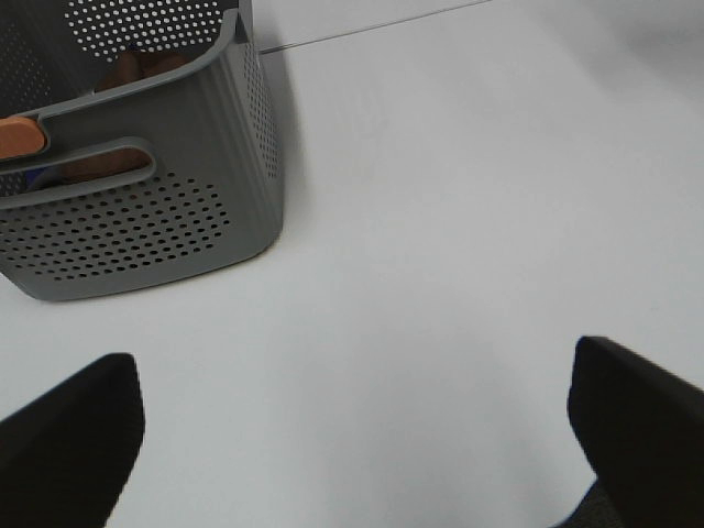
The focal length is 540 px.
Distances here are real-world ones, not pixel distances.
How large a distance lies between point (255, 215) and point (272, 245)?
0.052m

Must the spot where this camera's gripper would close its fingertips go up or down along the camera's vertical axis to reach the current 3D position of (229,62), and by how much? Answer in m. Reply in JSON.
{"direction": "up", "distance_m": 0.139}

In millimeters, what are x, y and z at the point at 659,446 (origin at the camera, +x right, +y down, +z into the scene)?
(51, 34, 90)

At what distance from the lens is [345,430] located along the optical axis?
0.354 metres

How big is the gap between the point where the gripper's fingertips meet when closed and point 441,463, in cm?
24.6

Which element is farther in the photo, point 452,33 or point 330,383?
point 452,33

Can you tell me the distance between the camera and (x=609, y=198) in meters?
0.454

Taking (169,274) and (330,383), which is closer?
(330,383)

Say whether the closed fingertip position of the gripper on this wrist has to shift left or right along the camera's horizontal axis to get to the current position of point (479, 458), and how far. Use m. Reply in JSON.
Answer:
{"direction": "right", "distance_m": 0.079}

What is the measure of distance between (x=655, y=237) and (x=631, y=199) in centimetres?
4.1

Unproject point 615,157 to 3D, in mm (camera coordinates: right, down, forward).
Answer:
(234, -72, 483)

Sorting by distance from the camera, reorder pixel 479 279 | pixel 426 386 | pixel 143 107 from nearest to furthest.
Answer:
pixel 143 107 < pixel 426 386 < pixel 479 279

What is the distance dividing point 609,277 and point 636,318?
0.118ft

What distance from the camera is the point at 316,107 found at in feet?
1.911

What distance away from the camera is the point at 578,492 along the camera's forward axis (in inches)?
12.42

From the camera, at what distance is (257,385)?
381 millimetres

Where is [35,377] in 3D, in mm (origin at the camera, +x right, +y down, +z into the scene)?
(-232, 102, 405)

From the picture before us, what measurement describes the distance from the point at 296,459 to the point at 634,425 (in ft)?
0.927

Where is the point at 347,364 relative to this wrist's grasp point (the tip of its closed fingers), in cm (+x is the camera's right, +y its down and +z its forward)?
(-0.2, 5.7, 26.4)

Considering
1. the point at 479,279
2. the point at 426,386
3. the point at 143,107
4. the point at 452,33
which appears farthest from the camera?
the point at 452,33

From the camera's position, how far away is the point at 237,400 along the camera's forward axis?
0.376m

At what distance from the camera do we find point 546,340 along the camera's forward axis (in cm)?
37.9

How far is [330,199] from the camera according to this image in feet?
1.615

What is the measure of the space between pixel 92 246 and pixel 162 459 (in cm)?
15.7

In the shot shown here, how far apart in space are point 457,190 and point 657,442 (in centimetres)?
39.8

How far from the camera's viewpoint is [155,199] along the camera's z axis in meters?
0.370

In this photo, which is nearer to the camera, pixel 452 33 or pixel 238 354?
pixel 238 354
